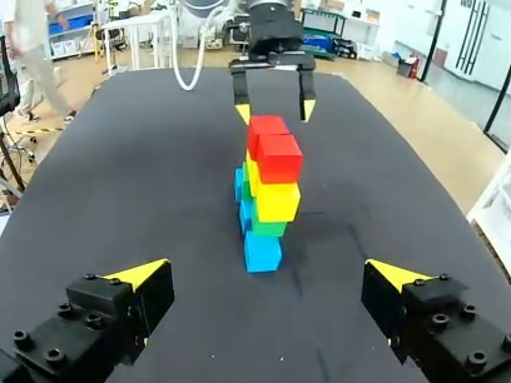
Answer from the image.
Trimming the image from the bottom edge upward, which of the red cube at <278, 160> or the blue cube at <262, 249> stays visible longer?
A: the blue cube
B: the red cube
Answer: B
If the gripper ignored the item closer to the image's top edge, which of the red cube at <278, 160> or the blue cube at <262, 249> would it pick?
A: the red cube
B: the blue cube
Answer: B
